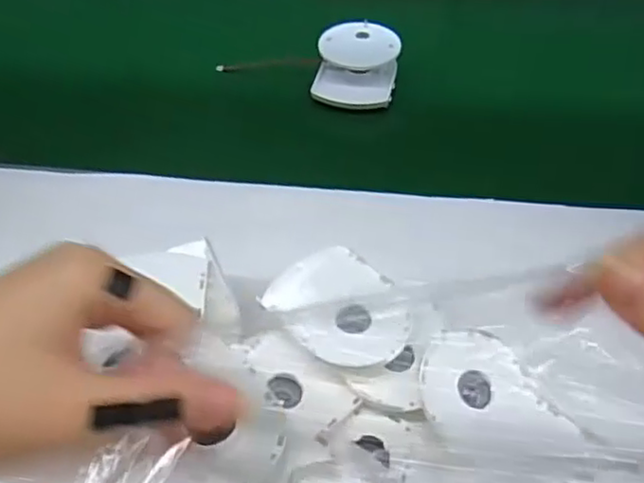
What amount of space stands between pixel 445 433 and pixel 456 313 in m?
0.065

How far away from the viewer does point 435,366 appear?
321mm

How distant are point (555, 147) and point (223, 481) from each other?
1.980 ft

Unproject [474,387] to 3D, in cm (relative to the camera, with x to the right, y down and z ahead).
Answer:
(7.5, 7.1, 32.1)

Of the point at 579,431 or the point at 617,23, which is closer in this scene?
the point at 579,431

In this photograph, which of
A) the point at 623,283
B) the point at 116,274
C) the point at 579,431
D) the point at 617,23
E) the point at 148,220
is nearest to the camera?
the point at 623,283

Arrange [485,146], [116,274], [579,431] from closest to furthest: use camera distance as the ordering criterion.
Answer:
[116,274] → [579,431] → [485,146]

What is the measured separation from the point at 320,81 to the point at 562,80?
36.2cm

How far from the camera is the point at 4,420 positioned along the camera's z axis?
196 millimetres

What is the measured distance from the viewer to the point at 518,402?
0.316 m

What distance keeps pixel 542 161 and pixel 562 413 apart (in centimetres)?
48.9

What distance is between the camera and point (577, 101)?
0.718 meters

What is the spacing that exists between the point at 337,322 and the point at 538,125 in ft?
1.680

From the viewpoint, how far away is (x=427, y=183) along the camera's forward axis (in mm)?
796

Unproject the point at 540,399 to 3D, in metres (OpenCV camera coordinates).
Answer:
(0.105, 0.075, 0.316)

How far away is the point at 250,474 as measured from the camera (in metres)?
0.264

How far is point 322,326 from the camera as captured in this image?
328 millimetres

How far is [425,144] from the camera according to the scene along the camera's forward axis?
31.07 inches

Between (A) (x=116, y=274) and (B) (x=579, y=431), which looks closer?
(A) (x=116, y=274)

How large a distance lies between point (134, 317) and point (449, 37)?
2.117 feet

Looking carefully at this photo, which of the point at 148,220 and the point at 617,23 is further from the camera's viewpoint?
the point at 617,23

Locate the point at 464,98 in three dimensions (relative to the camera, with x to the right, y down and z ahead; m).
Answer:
(0.173, -0.173, 0.770)

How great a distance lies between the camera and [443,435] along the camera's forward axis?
0.305 m
